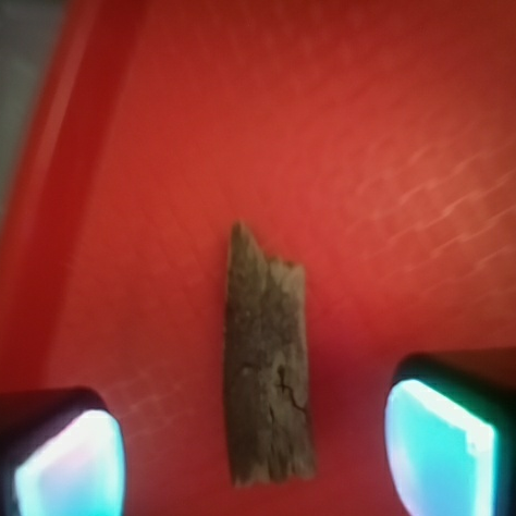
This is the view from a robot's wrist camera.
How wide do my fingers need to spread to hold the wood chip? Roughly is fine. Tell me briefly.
About 23 mm.
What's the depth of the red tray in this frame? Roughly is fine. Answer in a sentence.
That's 102 mm.
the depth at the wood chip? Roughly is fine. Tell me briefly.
Close to 93 mm.
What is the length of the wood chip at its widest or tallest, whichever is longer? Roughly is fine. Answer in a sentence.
It's about 62 mm long.
